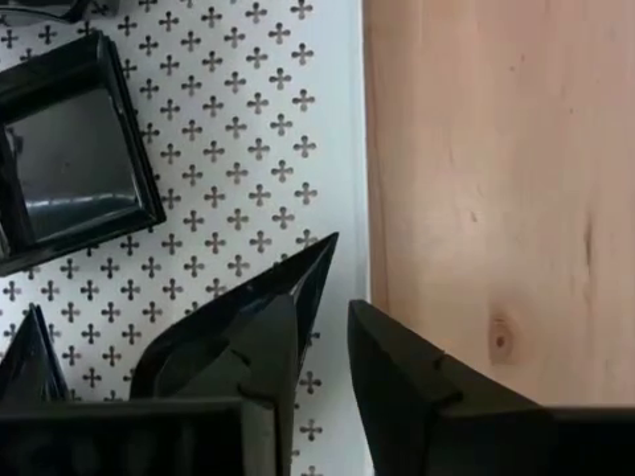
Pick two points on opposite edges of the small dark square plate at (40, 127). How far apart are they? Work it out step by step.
True size ~ 6.6 cm
Opposite edges: (20, 65), (75, 248)
Apparent size = sqrt((75 - 20)**2 + (248 - 65)**2) = 191 px
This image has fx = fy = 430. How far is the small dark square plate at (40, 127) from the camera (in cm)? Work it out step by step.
Depth = focal length * true size / apparent size = 430 * 6.6 / 191 = 14.9 cm
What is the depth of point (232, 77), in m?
0.149
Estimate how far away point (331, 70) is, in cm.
14.4
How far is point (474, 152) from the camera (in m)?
0.140
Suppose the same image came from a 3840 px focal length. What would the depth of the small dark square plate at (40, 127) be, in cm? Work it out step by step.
Depth = focal length * true size / apparent size = 3840 * 6.6 / 191 = 132.7 cm
